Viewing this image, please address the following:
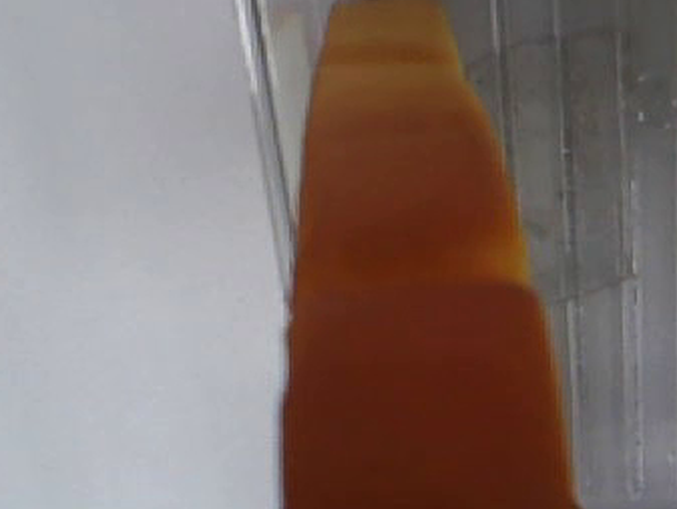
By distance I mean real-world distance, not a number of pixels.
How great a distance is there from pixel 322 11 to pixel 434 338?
0.123m

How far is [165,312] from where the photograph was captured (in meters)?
0.198

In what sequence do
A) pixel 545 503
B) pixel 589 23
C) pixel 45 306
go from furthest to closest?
pixel 45 306, pixel 589 23, pixel 545 503

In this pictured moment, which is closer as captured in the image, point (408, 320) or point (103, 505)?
point (408, 320)

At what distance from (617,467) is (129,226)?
0.369 ft

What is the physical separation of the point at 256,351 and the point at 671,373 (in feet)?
0.280

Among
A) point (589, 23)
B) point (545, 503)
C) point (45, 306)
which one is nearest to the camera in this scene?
point (545, 503)

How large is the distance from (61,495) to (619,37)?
145 mm

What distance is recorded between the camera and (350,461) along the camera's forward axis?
0.064 m

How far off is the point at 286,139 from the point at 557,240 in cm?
5.6

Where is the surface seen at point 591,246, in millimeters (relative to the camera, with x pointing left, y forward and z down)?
(-50, 192, -2)

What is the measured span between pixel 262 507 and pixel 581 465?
0.069 metres

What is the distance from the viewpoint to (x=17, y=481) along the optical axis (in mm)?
212

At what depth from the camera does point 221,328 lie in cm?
19.9

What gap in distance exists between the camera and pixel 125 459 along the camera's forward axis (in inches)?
8.25

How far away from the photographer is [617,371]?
20.0 cm

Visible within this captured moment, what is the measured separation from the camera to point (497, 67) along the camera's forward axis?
0.181 m

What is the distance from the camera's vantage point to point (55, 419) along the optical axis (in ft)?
0.679

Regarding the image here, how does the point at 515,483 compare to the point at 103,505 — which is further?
the point at 103,505

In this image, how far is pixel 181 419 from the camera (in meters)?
0.206

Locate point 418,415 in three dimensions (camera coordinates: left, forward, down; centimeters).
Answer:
(-0.5, 6.5, 1.1)

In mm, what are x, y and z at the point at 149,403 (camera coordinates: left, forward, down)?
(38, 205, 30)
